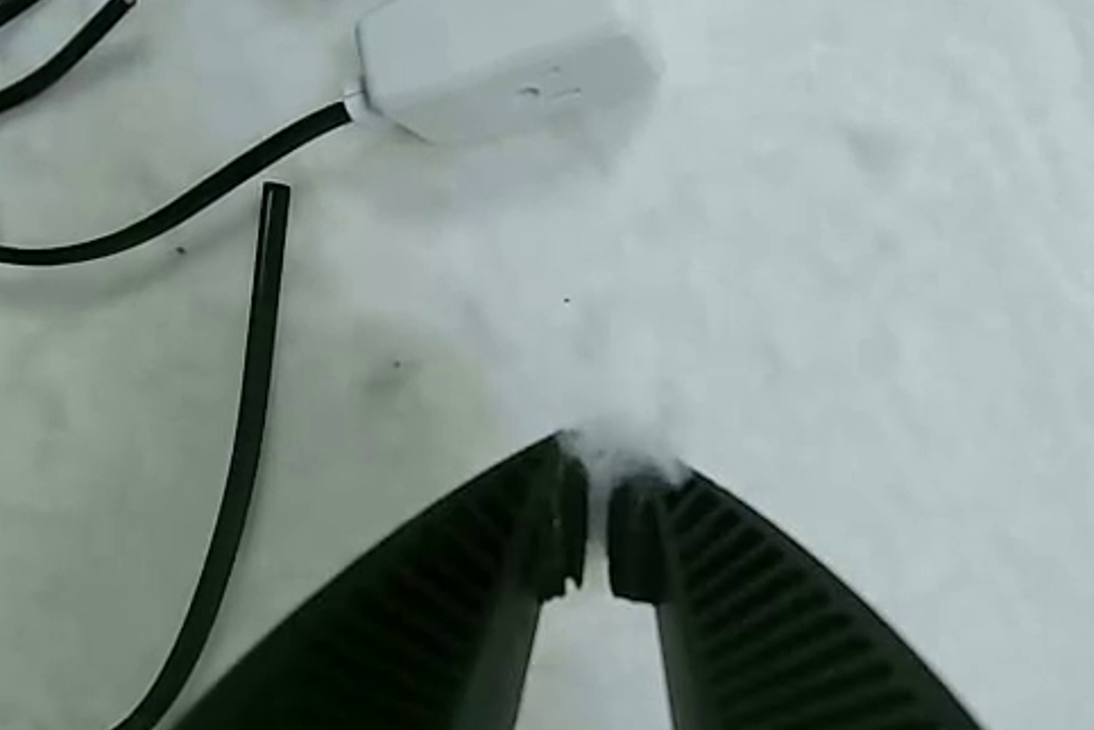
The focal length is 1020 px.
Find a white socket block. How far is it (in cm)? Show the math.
Position in the image: (522, 41)
Opposite edges: (365, 85), (636, 2)
Span in the image = √((636 − 365)² + (85 − 2)²) = 283 px
Real span ≈ 4.9 cm
Distance = focal length × real span / span in the image = 1020 × 4.9 / 283 = 17.7 cm
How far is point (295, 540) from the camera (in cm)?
20.3
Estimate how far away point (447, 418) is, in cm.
19.9
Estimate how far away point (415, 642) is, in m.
0.097
